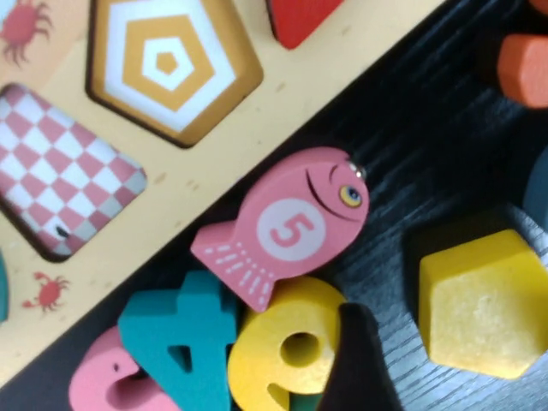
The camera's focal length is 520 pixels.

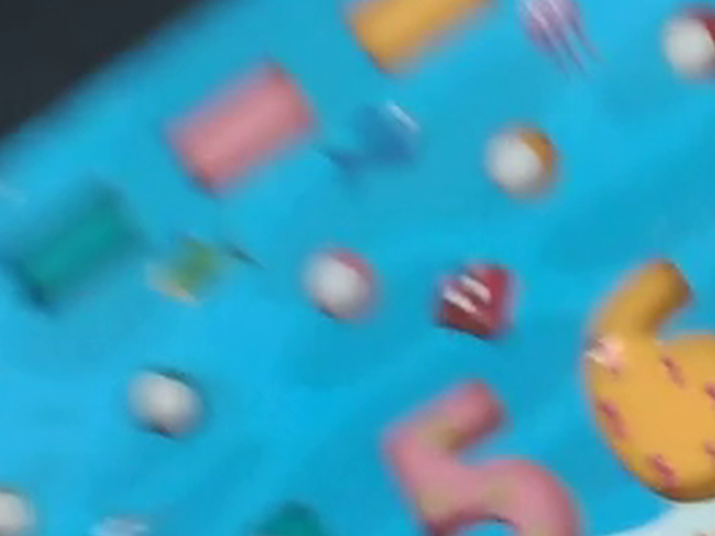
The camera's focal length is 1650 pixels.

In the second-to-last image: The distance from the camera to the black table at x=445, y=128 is 0.116 m.
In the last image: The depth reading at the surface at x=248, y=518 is 0.309 m.
